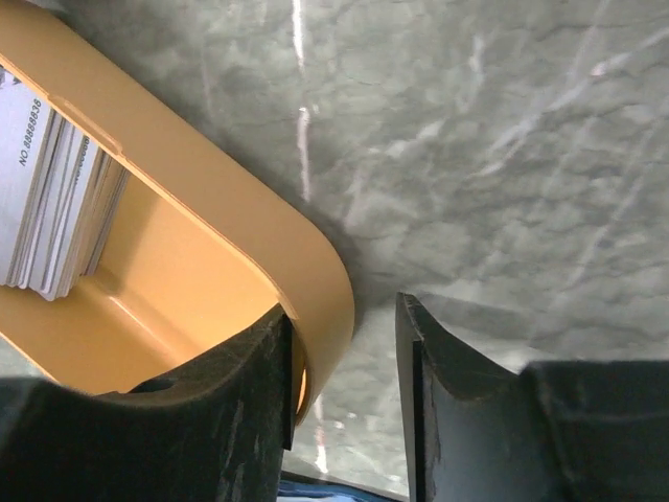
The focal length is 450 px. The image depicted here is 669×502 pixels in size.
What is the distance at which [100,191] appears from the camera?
0.560 feet

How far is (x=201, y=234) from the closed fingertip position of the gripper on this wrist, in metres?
0.067

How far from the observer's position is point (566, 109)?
11.5 centimetres

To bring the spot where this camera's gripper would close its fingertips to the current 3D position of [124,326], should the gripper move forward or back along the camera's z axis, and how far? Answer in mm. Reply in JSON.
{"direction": "forward", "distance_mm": 53}

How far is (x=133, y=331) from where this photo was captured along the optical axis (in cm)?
20.3

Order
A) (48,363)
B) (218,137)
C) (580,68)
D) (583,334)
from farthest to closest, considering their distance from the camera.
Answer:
1. (48,363)
2. (218,137)
3. (583,334)
4. (580,68)

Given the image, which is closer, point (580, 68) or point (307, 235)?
point (580, 68)

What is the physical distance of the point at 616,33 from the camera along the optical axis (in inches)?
4.12

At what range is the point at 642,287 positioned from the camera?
4.78 inches

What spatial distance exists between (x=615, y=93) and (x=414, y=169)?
0.185ft

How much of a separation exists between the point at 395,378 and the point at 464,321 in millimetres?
37

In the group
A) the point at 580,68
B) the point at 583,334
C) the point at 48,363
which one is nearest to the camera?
the point at 580,68

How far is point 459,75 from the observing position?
12.3 cm

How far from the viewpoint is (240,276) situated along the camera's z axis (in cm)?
17.6

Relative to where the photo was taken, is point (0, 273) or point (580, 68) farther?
point (0, 273)

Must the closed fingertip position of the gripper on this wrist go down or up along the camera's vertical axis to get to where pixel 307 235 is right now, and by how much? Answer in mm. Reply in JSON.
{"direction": "up", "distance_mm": 23}

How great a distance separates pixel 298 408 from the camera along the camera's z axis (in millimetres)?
141

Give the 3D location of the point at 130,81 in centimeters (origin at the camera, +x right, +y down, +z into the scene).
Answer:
(-6.7, -5.6, 15.3)

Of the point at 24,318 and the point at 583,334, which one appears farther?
the point at 24,318

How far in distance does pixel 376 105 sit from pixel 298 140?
0.029 metres

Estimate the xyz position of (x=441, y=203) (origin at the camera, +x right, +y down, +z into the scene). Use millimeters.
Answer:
(33, -15, 137)

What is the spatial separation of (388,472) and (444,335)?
10.6cm

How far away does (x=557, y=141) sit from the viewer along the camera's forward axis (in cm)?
11.8

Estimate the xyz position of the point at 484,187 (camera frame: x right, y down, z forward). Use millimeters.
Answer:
(44, -19, 130)

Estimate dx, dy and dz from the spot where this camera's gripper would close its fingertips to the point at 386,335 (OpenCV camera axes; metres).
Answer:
(0.013, 0.012, 0.012)

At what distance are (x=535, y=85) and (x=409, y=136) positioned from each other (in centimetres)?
3.7

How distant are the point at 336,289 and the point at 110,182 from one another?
3.74 inches
